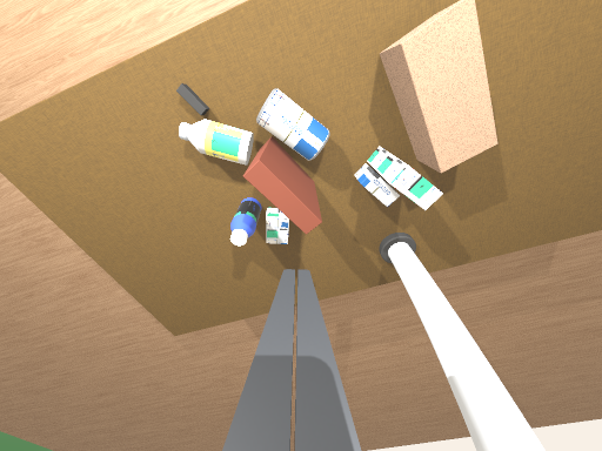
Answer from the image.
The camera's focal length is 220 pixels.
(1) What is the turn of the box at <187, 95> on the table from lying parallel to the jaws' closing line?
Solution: 47°
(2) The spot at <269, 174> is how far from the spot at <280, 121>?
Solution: 13 cm
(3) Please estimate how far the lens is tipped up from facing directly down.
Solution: 31°
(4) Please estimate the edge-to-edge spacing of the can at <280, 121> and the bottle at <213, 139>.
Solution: 2 cm
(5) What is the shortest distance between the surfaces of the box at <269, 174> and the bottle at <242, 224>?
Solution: 9 cm
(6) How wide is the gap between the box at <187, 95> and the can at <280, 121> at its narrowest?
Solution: 9 cm
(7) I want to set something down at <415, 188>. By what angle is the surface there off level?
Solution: 0°
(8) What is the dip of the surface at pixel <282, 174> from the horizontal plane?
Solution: 89°
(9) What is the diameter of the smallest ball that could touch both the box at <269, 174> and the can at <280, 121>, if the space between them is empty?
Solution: 1 cm
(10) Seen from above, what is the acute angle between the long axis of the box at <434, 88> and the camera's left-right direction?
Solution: 58°
